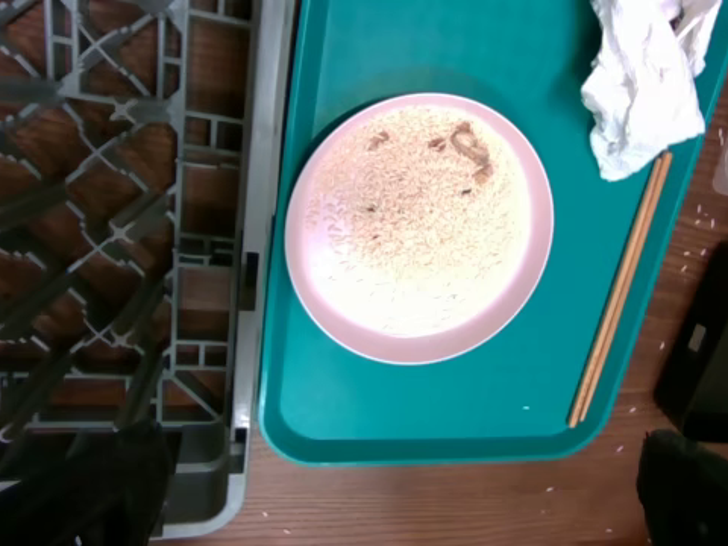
What displacement of the small pale round bowl at (433, 348), in camera-frame left/right, up/down and forward/back, would make it coincide with the teal plastic serving tray at (355, 410)? Give it in metres. Roughly is fine.
0.06 left, then 0.05 down, then 0.01 forward
Quick one: the small pale round bowl at (433, 348) wider than 0.5 m?
No
